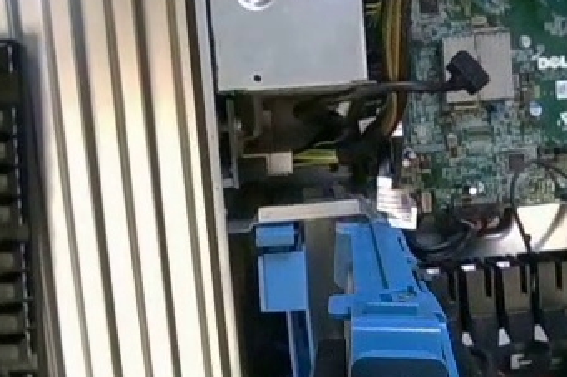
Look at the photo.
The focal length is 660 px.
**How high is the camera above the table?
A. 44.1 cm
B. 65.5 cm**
A

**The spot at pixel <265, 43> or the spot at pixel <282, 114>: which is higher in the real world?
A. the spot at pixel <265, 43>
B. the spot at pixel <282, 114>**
A

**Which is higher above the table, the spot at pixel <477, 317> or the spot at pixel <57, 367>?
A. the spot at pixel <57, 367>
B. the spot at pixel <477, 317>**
B

